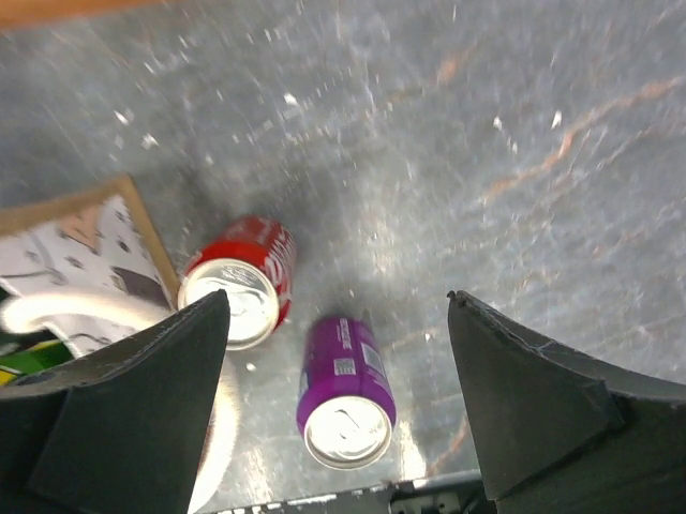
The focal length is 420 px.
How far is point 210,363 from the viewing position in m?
0.126

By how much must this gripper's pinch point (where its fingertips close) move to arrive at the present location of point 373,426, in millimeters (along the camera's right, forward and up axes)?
(21, 108, -87)

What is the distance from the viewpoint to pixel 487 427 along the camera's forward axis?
4.35 inches

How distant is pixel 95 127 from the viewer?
0.310 meters

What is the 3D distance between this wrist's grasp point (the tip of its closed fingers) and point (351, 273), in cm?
20.1

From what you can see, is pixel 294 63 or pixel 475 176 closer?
pixel 294 63

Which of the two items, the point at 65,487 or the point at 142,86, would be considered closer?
the point at 65,487

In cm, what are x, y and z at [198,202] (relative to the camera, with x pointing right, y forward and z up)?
(-11.3, 32.9, 4.4)

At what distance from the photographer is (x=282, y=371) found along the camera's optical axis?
1.216ft

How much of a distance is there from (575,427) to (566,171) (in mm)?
320

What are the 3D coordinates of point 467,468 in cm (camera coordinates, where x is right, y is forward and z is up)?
(12.3, 40.9, -20.7)

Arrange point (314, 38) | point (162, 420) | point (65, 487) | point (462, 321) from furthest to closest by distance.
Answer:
point (314, 38) → point (462, 321) → point (162, 420) → point (65, 487)

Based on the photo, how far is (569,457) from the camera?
0.233 feet

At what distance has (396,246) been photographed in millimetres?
347

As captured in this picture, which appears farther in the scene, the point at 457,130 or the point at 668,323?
the point at 668,323

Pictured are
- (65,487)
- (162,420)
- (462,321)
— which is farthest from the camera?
(462,321)

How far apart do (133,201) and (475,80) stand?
27.7cm

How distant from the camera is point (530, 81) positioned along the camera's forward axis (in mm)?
318

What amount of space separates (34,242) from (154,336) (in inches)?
6.28

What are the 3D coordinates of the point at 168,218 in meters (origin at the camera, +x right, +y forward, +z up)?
(-0.138, 0.331, 0.031)

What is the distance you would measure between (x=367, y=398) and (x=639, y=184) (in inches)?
11.35

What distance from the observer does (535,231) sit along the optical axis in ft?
1.147

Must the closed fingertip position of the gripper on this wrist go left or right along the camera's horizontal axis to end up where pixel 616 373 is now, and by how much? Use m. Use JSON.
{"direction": "right", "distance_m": 0.055}

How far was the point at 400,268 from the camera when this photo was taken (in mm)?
351

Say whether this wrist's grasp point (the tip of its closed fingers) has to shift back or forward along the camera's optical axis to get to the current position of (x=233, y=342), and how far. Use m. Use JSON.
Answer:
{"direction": "forward", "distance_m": 0.090}

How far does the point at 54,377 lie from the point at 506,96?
1.103 feet

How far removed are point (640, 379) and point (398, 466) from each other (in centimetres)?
37.4
